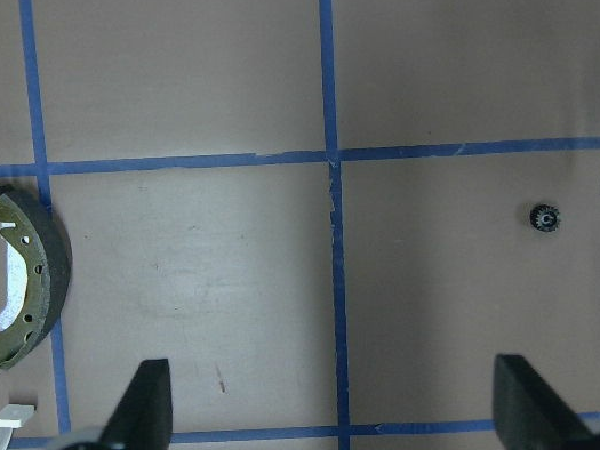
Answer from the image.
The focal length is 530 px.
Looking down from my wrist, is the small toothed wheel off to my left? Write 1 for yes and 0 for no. 0
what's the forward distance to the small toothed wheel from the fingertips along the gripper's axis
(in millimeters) 275
